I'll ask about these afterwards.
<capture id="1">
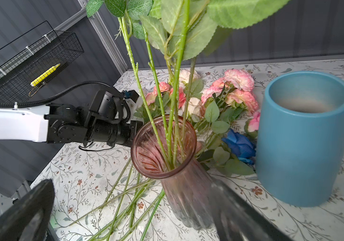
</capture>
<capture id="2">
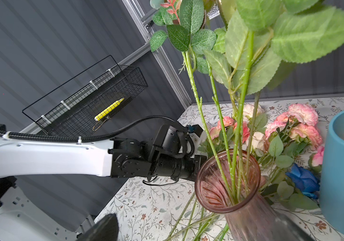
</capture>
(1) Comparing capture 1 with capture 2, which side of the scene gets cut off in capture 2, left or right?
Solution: right
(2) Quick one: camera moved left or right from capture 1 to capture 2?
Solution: left
